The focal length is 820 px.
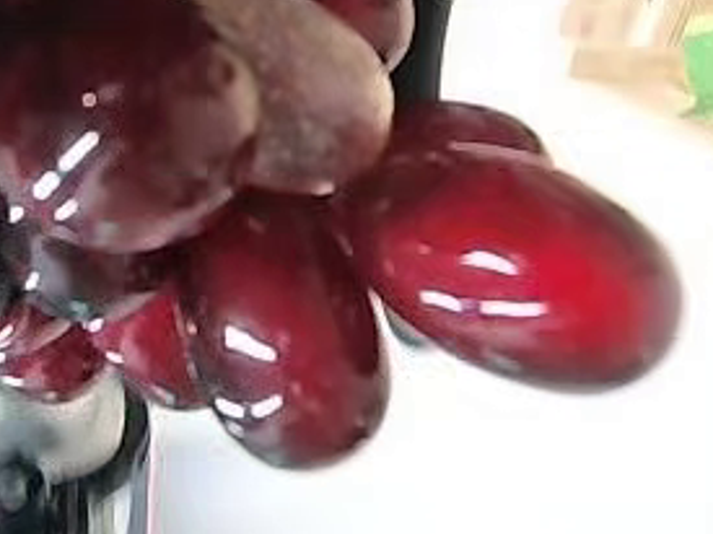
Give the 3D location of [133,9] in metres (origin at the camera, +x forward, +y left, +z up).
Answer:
(0.063, 0.018, 0.021)

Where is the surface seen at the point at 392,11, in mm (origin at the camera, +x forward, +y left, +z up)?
(120, -5, 37)

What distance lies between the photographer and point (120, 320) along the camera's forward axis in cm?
9.6

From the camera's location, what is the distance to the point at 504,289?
0.09m

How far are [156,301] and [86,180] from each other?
3.5 cm

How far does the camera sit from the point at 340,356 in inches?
3.62

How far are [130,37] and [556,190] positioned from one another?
0.162ft

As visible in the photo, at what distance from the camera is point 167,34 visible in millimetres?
63

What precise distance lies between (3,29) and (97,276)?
0.03 metres

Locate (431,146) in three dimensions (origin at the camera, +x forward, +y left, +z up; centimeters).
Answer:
(9.7, -0.8, 1.4)

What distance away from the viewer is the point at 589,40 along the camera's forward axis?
530 mm

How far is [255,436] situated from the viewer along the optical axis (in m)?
0.10

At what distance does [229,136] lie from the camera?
0.221ft

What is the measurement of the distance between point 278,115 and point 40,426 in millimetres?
207

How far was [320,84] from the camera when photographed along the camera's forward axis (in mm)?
86

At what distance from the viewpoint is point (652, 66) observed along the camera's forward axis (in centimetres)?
54.0
